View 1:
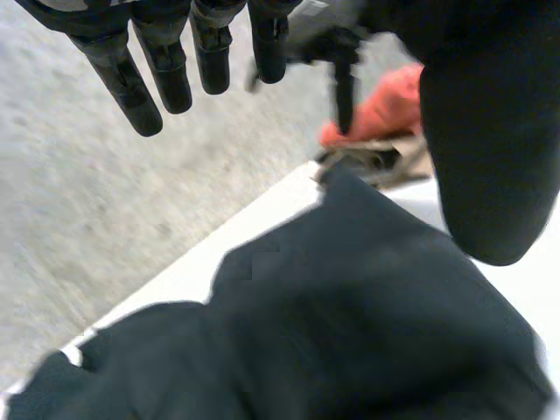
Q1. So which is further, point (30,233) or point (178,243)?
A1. point (178,243)

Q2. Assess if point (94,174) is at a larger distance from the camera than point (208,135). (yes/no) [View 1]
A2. No.

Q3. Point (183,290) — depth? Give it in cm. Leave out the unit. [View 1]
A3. 59.6

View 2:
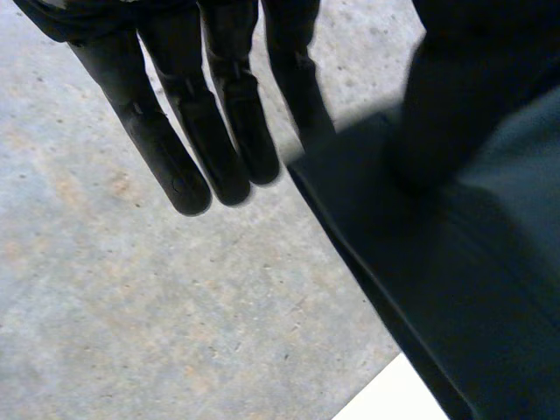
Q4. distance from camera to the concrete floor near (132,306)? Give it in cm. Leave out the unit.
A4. 41.9

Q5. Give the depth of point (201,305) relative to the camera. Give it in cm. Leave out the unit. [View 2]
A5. 43.5

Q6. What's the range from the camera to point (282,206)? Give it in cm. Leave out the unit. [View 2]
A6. 47.6

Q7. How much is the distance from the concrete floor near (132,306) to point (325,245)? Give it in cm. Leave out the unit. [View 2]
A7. 26.0

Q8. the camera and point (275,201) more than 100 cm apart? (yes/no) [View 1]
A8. No.

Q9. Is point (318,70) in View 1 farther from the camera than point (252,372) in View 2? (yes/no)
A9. Yes.

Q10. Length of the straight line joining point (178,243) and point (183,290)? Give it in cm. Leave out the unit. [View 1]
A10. 14.7

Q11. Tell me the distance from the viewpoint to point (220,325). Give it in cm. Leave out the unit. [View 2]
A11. 43.5

